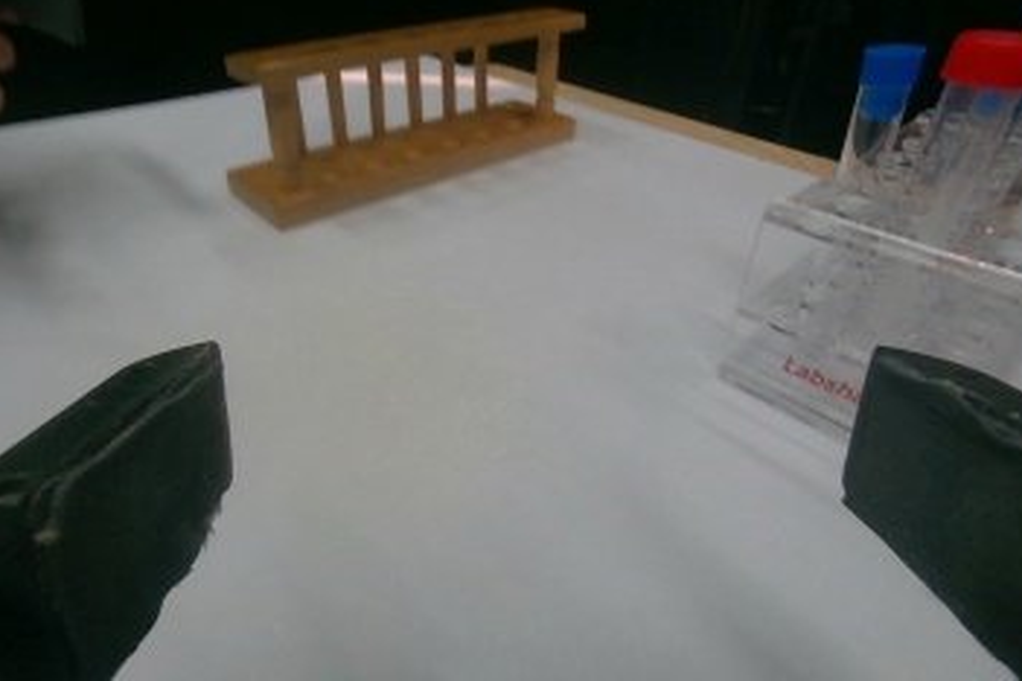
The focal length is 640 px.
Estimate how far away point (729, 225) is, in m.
0.36
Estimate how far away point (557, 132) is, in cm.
45.8
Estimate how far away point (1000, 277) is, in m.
0.17
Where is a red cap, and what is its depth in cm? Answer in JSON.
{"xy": [997, 59], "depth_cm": 15.7}
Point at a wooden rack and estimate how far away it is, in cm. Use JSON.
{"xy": [310, 181], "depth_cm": 36.7}
